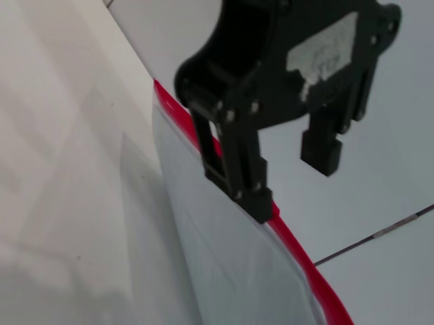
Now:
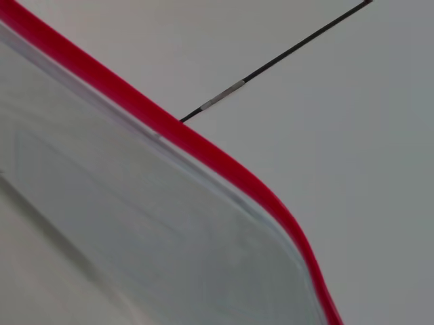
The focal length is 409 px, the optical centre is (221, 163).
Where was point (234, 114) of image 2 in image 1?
[407, 243]
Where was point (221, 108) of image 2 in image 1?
[394, 237]
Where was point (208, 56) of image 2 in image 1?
[381, 191]
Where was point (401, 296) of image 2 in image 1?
out of view
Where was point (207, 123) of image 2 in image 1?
[379, 249]
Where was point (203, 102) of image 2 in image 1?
[376, 230]
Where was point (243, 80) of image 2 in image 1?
[417, 214]
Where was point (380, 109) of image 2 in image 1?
out of view
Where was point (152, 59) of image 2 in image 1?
[328, 191]
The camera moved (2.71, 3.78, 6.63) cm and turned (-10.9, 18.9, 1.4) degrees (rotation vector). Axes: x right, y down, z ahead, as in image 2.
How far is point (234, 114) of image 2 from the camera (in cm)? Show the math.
Same point in image 1: (407, 243)
Lens distortion: small
Without the rotation = (407, 243) rotated by (10.9, -18.9, -1.4) degrees = (260, 158)
Disparity in y = 158 − 114 = 44 px
Pixels from centre = 158 − 163 = -5 px
Depth = (focal length × move down − pixels from centre × move ahead) / disparity = (409 × 3.78 − (-5) × 6.63) / 44 = (1546.02 − (-33.15)) / 44 = 1579.17 / 44 = 35.9 cm
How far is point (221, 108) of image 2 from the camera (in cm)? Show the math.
Same point in image 1: (394, 237)
Lens distortion: small
Without the rotation = (394, 237) rotated by (10.9, -18.9, -1.4) degrees = (249, 153)
Disparity in y = 153 − 108 = 45 px
Pixels from centre = 153 − 163 = -10 px
Depth = (focal length × move down − pixels from centre × move ahead) / disparity = (409 × 3.78 − (-10) × 6.63) / 45 = (1546.02 − (-66.3)) / 45 = 1612.32 / 45 = 35.8 cm
